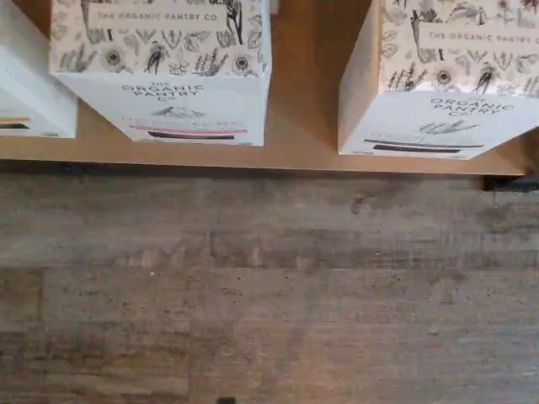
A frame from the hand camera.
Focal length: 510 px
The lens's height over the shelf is 45.9 cm.
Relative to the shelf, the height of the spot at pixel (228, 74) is 18.1 cm.
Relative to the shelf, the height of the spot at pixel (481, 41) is 18.8 cm.
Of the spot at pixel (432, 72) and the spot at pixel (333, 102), the spot at pixel (432, 72) is higher.
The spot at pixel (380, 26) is 18.5 cm above the shelf.
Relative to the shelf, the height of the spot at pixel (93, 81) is 17.3 cm.
